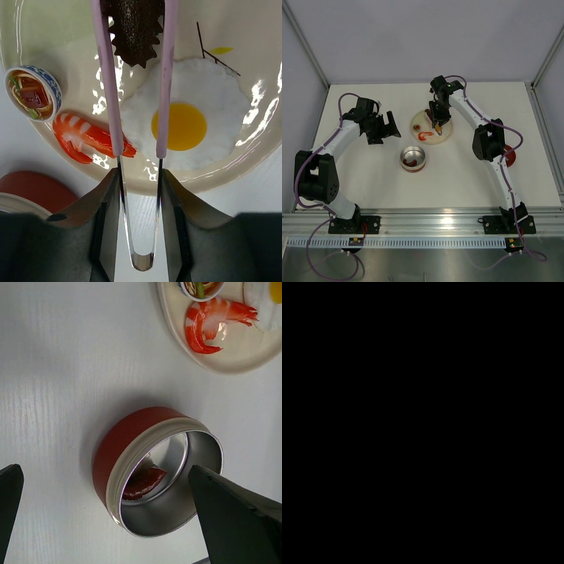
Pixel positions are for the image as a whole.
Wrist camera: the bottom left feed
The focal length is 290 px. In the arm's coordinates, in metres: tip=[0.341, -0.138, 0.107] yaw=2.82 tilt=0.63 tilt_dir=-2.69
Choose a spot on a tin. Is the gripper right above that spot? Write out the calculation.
Tin: at (114, 450)
Going straight down, the gripper lands at: (52, 412)
Gap right in the picture ≈ 0.042 m
Gap up in the picture ≈ -0.030 m
Picture right, in the arm's axes = (cos(yaw), sin(yaw)) = (cos(2.82), sin(2.82)) = (-0.949, 0.316)
Picture up, in the arm's axes = (-sin(yaw), cos(yaw)) = (-0.316, -0.949)
Move = gap right × picture right + gap up × picture up = 0.042 × (-0.949, 0.316) + (-0.030) × (-0.316, -0.949) = (-0.030, 0.042) m
New position = tip + move = (0.341, -0.138) + (-0.030, 0.042) = (0.311, -0.096) m
Length of the move = √((-0.030)² + 0.042²) = 0.052 m
Lined up (within 0.02 m)? 0.052 ≥ 0.02, so no
